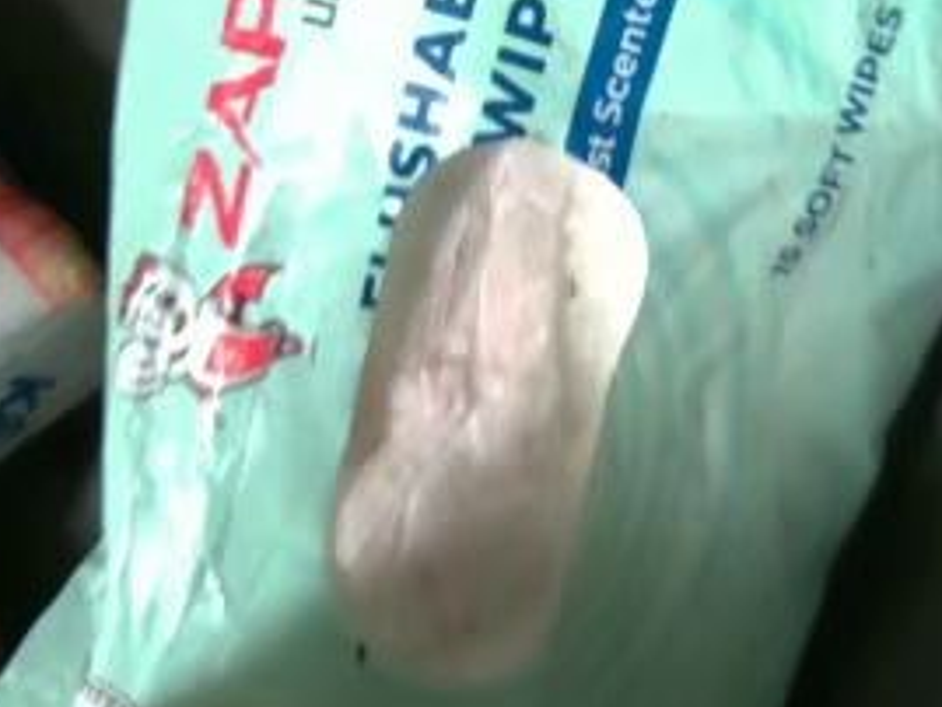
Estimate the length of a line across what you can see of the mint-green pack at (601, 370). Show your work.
Actual span ≈ 6.8 cm
Opposite edges: (110, 257), (882, 435)
Span in pixels = sqrt((882 - 110)^2 + (435 - 257)^2) = 792 px
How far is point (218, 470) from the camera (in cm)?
9.3
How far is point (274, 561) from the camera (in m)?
0.094
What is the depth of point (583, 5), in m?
0.083
